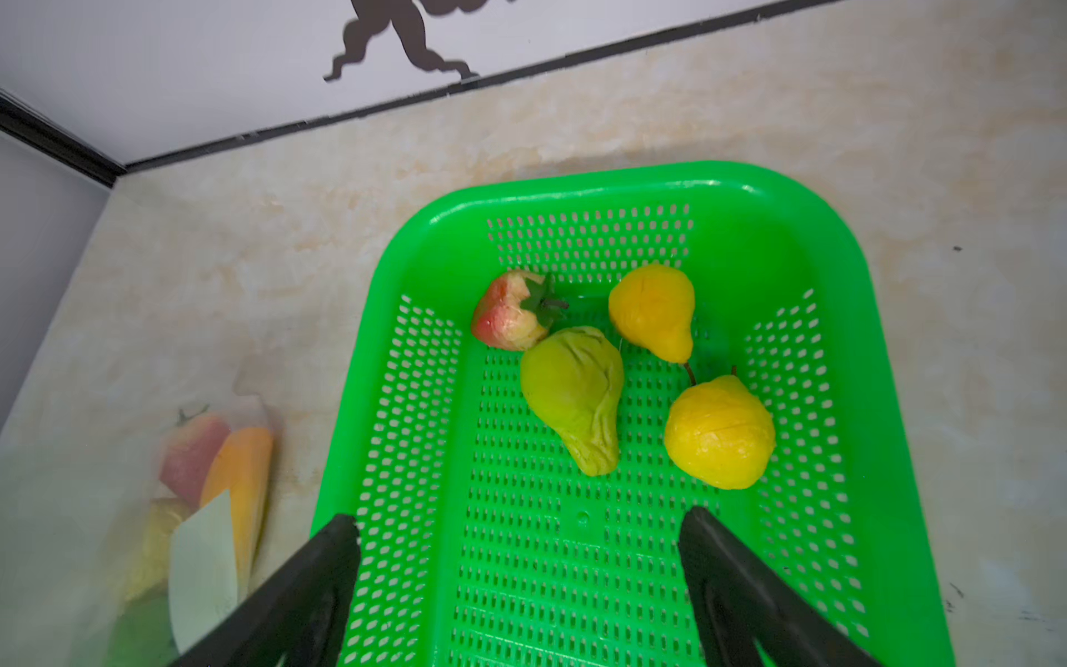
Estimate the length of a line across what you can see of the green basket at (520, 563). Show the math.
Actual span ≈ 26.8 cm
Edges: (338, 416), (898, 413)
Span in the image = √((898 − 338)² + (416 − 413)²) = 560 px
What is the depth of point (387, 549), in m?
0.23
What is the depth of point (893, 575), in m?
0.14
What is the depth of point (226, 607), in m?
0.27
